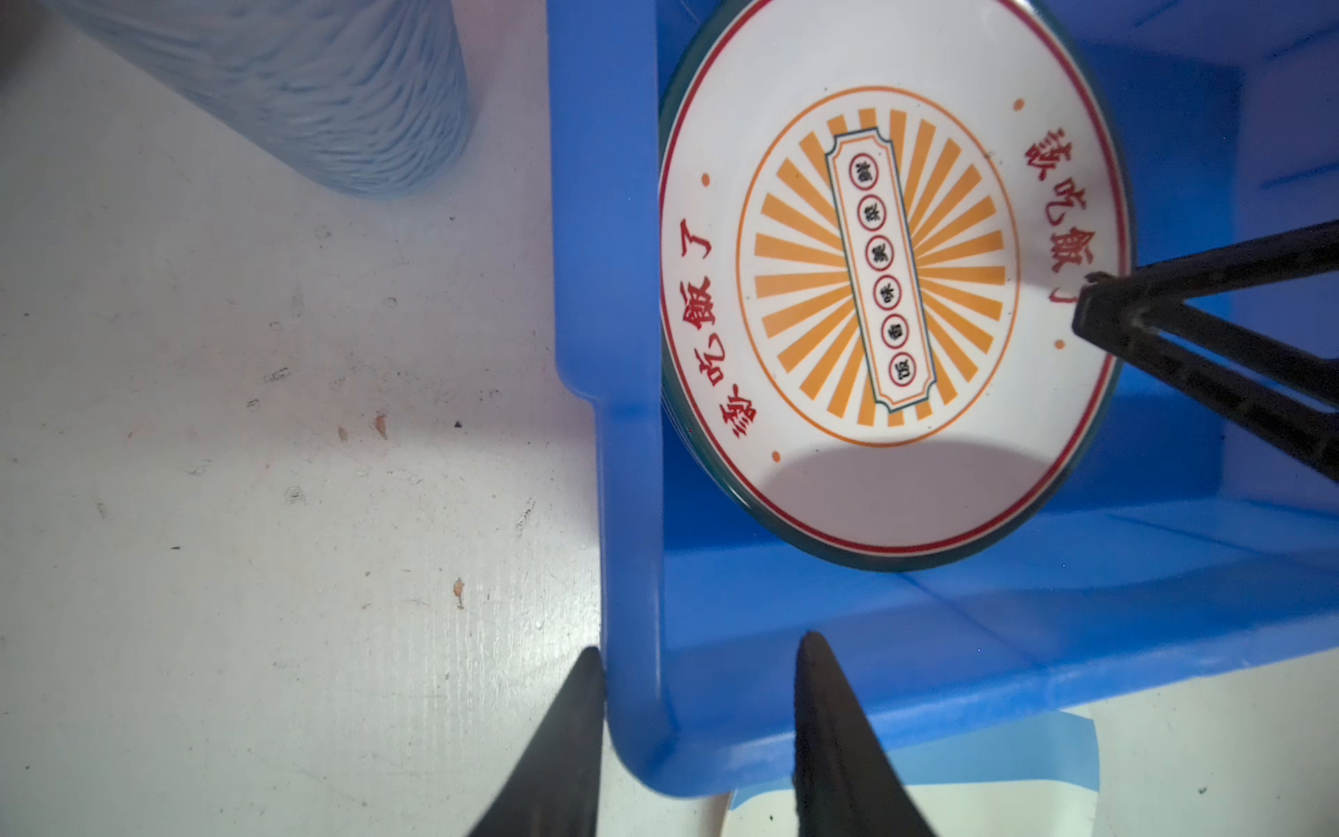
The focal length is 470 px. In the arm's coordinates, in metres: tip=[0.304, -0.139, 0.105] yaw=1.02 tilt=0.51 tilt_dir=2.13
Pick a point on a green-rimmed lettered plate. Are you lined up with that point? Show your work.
Green-rimmed lettered plate: pixel (891, 492)
Spot straight below the gripper: (666, 678)
Gap right in the image ~ 0.103 m
Gap up in the image ~ 0.020 m
Image right, in the arm's axes = (cos(yaw), sin(yaw)) = (cos(1.02), sin(1.02)) = (0.523, 0.852)
Image up, in the arm's axes = (-sin(yaw), cos(yaw)) = (-0.852, 0.523)
Move = gap right * image right + gap up * image up = 0.103 * (0.523, 0.852) + 0.020 * (-0.852, 0.523) = (0.037, 0.098) m
Target = tip + move = (0.304, -0.139) + (0.037, 0.098) = (0.341, -0.041) m
Distance to move = sqrt(0.037**2 + 0.098**2) = 0.105 m
Lined up (within 0.02 m)? 0.105 >= 0.02, so no
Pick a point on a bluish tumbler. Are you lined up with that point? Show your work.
Bluish tumbler: pixel (326, 88)
Spot straight below the gripper: (666, 678)
Gap right in the image ~ -0.067 m
Gap up in the image ~ 0.115 m
Image right, in the arm's axes = (cos(yaw), sin(yaw)) = (cos(1.02), sin(1.02)) = (0.523, 0.852)
Image up, in the arm's axes = (-sin(yaw), cos(yaw)) = (-0.852, 0.523)
Move = gap right * image right + gap up * image up = -0.067 * (0.523, 0.852) + 0.115 * (-0.852, 0.523) = (-0.133, 0.003) m
Target = tip + move = (0.304, -0.139) + (-0.133, 0.003) = (0.171, -0.136) m
Distance to move = sqrt((-0.133)**2 + 0.003**2) = 0.133 m
Lined up (within 0.02 m)? 0.133 >= 0.02, so no
